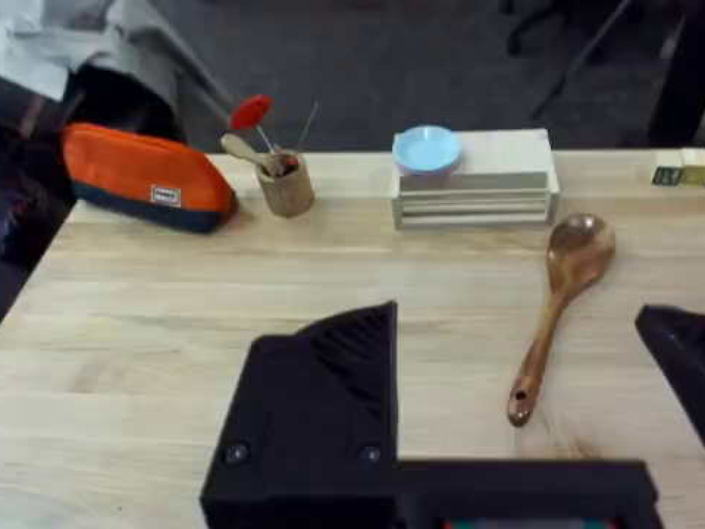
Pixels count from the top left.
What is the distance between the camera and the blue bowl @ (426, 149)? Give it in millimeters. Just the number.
615
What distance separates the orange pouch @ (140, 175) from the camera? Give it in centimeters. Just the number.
63.3
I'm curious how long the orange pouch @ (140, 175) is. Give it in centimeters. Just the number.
23.2
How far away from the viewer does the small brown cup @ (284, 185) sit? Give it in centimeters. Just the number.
62.8
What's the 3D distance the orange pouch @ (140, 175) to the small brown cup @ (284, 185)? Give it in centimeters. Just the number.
17.2
